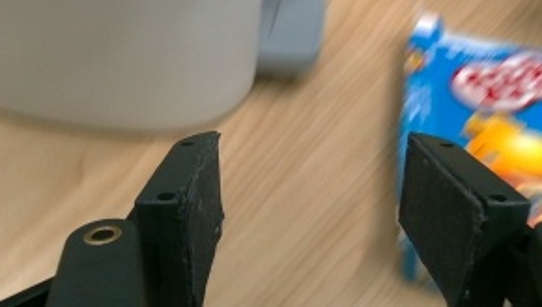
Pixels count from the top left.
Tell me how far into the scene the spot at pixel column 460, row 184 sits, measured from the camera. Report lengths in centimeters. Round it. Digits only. 7
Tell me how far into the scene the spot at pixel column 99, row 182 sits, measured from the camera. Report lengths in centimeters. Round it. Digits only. 19
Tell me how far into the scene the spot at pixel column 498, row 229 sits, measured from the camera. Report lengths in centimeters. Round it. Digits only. 7
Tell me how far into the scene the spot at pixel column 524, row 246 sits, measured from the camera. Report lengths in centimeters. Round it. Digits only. 7
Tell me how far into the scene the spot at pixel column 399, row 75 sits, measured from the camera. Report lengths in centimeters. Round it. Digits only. 26
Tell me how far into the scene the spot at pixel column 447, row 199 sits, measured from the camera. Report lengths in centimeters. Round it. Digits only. 8
